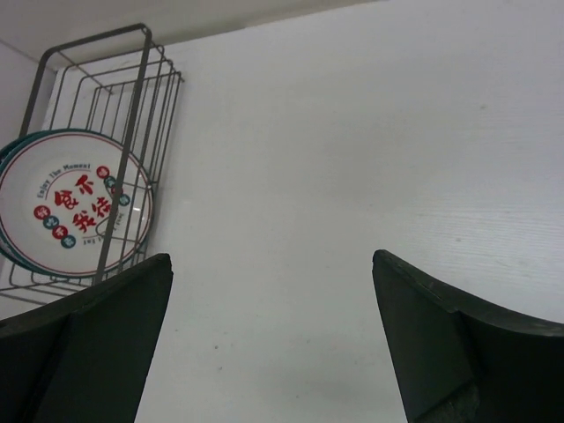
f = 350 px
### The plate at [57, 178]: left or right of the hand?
left

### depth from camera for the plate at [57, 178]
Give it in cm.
44.6

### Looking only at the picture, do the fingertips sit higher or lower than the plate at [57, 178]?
lower

